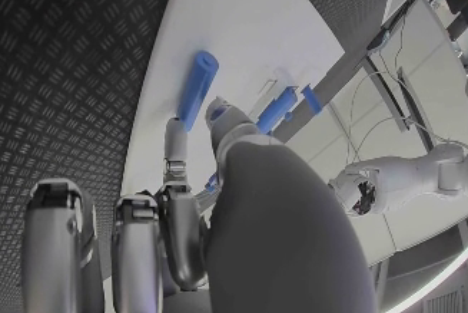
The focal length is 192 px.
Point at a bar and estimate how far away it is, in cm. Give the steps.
Location: (197, 90)
Endpoints: (181, 119), (209, 55)
Size in the image = sqrt((209 - 181)^2 + (119 - 55)^2) = 70 px
Real size: about 4.0 cm
Depth = focal length * real size / size in the image = 192 * 4.0 / 70 = 11.0 cm
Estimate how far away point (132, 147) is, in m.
0.14
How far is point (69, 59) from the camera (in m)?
0.06
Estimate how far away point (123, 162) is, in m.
0.15
